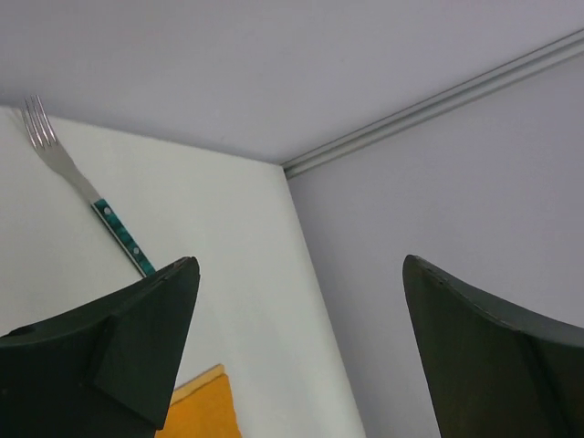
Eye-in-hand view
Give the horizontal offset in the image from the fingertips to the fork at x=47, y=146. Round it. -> Something like 0.22 meters left.
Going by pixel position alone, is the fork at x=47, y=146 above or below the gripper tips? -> In the camera image, the fork at x=47, y=146 is above the gripper tips.
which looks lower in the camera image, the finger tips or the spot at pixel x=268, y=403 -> In the camera image, the spot at pixel x=268, y=403 appears lower than the finger tips.
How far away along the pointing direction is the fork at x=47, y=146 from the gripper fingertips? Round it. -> Estimated 0.17 meters.
